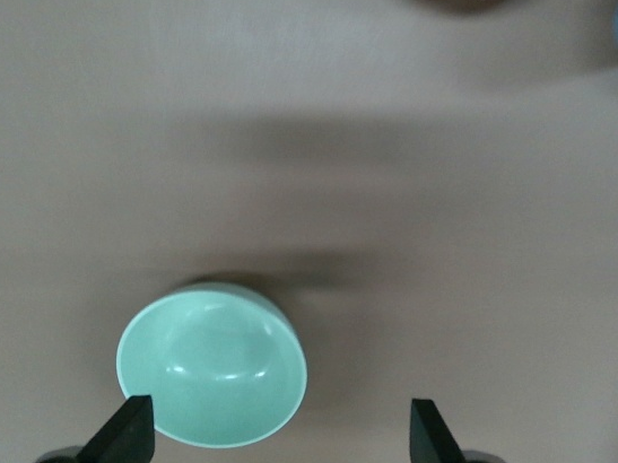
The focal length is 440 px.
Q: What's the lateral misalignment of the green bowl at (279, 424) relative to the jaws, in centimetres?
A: That's 1.3 cm to the left.
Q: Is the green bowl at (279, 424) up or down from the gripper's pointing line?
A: Go down.
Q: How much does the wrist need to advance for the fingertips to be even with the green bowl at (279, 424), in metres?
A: Still 0.146 m.
